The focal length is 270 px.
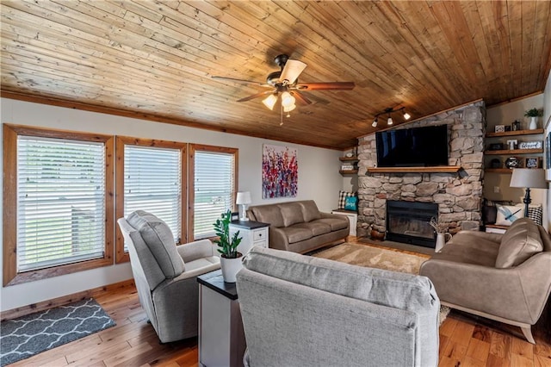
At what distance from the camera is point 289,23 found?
2.39 m

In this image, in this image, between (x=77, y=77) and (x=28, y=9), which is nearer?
(x=28, y=9)

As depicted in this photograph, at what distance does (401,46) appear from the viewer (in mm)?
2922

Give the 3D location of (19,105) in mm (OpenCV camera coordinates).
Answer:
(-2654, -807, 2785)

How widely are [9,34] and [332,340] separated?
3.09 metres

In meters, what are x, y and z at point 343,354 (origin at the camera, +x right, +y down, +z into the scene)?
(0.27, 0.68, 1.07)

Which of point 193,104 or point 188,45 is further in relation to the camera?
point 193,104

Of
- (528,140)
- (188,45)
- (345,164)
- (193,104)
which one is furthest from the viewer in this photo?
(345,164)

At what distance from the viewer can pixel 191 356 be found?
219cm

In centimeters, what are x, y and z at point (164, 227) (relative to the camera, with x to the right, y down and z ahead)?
(-93, 36, 225)

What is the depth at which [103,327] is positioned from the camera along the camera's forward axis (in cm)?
260

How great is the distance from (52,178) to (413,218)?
630cm

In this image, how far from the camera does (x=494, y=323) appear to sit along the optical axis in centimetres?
272

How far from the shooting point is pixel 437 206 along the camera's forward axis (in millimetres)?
5574

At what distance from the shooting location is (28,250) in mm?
2904

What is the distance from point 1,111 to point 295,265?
3356 millimetres

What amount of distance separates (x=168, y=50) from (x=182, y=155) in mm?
1844

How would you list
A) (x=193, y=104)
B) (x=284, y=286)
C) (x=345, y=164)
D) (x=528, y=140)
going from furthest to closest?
1. (x=345, y=164)
2. (x=528, y=140)
3. (x=193, y=104)
4. (x=284, y=286)

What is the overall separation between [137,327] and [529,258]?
3.65 metres

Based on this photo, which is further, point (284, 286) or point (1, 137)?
point (1, 137)

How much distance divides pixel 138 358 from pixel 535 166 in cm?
660

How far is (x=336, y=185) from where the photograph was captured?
24.2 feet

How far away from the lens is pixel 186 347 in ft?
7.55
